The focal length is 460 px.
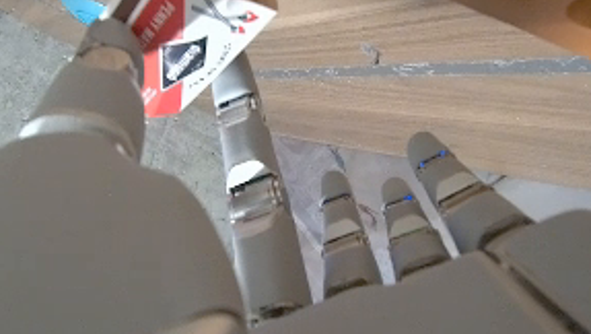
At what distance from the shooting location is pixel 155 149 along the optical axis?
924mm

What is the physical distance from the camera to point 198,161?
38.45 inches

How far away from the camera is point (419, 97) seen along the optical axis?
39.7 cm

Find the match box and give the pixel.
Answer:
[190,27]

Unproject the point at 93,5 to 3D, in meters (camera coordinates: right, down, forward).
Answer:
(-0.217, -0.159, 0.487)

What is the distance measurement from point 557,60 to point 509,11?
125mm

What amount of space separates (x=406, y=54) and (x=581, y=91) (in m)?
0.108

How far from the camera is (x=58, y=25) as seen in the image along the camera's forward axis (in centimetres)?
65.9

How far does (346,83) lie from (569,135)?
18.3 centimetres

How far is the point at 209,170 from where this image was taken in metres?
0.991

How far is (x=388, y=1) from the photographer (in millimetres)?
263

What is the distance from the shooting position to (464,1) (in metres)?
0.162

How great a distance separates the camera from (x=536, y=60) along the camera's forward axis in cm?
26.9

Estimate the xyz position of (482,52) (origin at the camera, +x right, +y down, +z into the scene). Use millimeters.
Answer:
(112, -63, 282)
